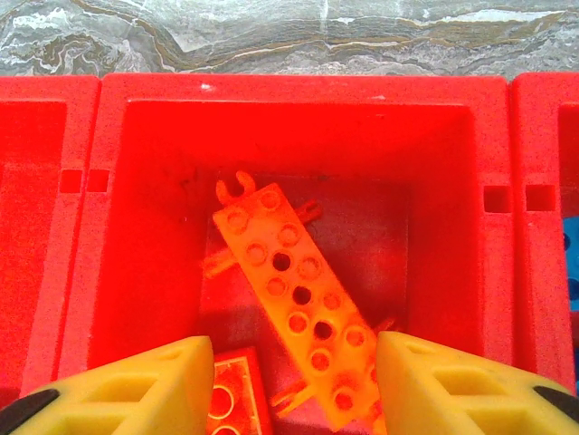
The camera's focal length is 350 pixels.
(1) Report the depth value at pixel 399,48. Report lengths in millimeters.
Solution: 182
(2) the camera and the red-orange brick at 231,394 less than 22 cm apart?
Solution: Yep
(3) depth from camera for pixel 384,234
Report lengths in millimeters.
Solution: 166
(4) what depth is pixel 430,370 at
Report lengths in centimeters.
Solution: 7.0
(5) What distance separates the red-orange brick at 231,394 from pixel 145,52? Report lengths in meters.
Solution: 0.185
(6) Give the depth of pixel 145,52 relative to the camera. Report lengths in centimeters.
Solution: 20.0
